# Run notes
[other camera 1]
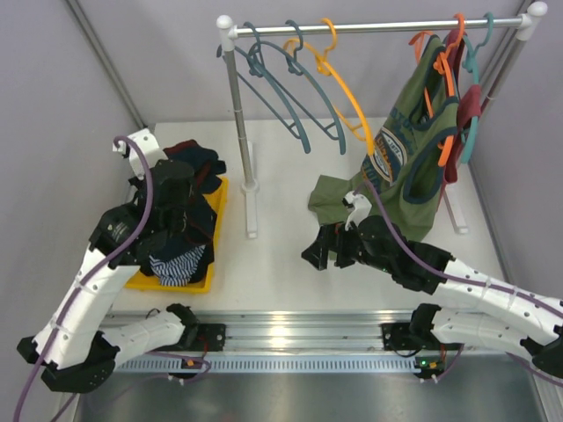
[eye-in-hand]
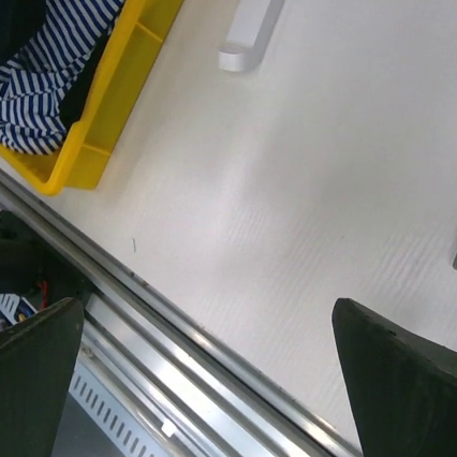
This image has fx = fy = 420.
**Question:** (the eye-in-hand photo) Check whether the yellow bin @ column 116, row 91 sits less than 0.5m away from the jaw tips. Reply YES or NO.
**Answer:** YES

